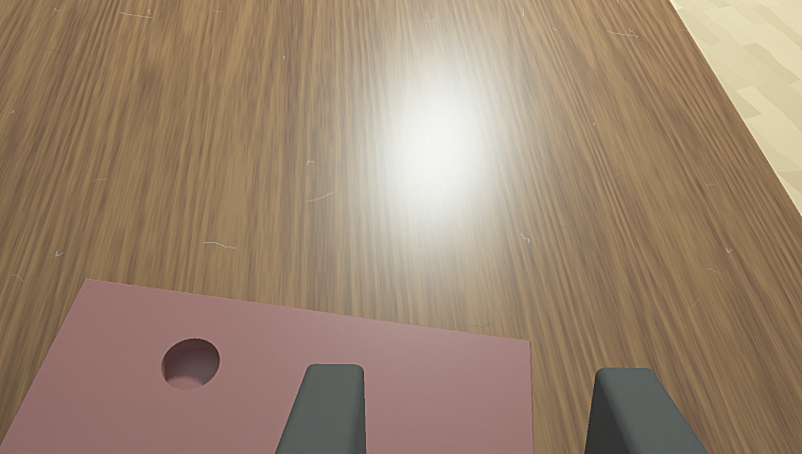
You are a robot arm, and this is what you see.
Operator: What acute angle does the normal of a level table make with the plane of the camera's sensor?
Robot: 50°.
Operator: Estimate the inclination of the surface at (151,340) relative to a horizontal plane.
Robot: 0°.
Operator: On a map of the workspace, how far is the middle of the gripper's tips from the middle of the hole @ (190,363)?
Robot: 8 cm.
